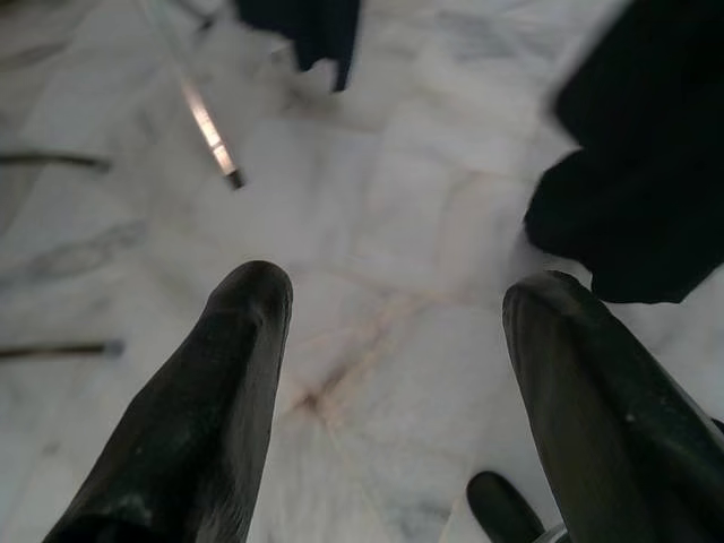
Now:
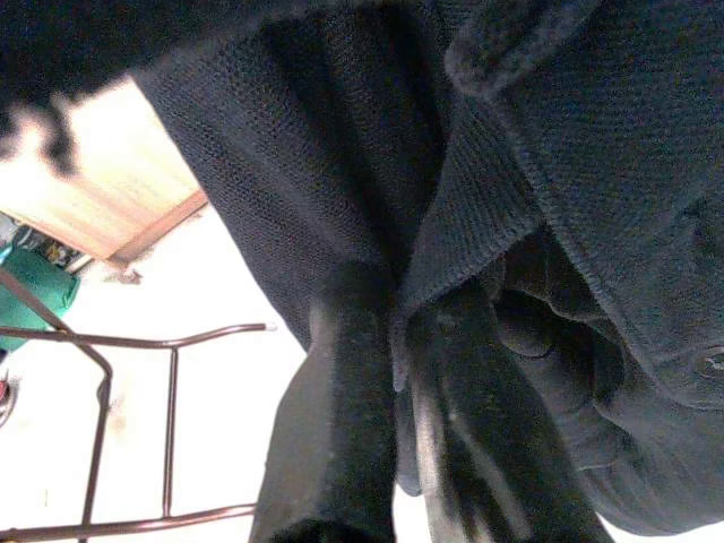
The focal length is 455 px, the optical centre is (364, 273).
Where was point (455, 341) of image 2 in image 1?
moved
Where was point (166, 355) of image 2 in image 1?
out of view
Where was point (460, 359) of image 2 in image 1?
moved
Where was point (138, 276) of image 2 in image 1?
out of view
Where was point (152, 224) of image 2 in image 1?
out of view
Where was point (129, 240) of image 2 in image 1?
out of view
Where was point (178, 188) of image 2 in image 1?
out of view
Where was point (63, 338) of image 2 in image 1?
out of view
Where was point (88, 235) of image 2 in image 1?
out of view
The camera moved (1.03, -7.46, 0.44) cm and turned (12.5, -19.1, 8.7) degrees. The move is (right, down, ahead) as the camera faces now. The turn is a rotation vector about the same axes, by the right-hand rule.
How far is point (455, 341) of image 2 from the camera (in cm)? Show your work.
Same point in image 1: it moved, so can't triangulate
Depth ≈ 6.5 cm
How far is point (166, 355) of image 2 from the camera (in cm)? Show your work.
Same point in image 1: out of view, so can't triangulate
Depth ≈ 98.3 cm
